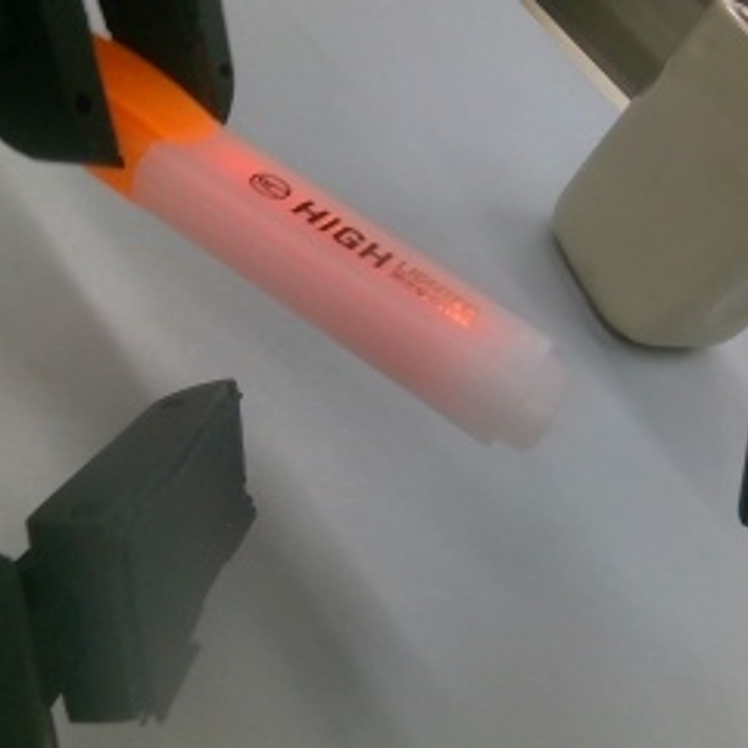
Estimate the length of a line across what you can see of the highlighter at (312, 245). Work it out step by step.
True size ≈ 2.1 cm
Edges: (277, 298), (342, 203)
Size in the image = √((342 − 277)² + (298 − 203)²) = 115 px
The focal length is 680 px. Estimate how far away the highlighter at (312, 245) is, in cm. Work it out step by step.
Distance from the camera = focal length × true size / size in the image = 680 × 2.1 / 115 = 12.4 cm
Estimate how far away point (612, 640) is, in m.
0.19
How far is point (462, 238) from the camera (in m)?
0.27
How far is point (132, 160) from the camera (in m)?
0.12
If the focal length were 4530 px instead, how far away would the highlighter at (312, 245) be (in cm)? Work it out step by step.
Distance from the camera = focal length × true size / size in the image = 4530 × 2.1 / 115 = 82.7 cm
